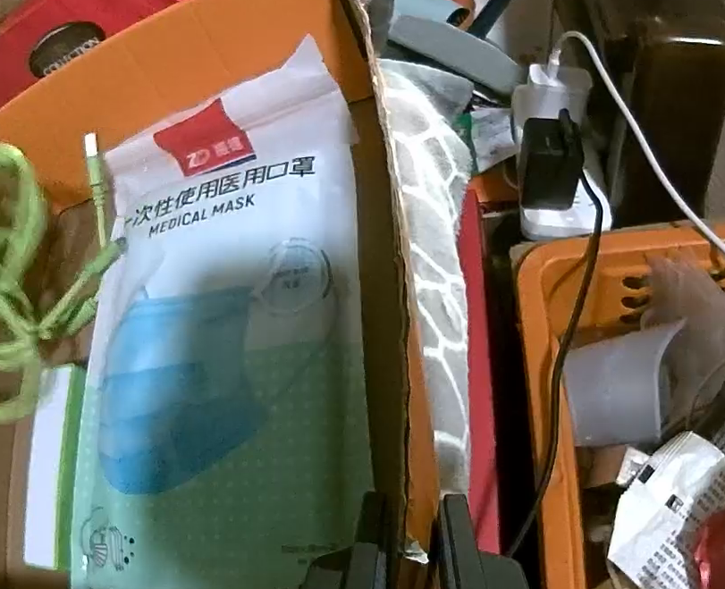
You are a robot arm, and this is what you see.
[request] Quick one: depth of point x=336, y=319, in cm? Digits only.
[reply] 20.9
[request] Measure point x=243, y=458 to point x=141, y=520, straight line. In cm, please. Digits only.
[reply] 5.2
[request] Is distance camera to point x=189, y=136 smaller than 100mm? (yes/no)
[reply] No.
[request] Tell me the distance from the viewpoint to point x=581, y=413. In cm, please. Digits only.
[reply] 25.9
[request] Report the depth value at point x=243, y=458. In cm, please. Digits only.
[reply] 19.1
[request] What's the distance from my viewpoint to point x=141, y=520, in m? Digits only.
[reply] 0.191
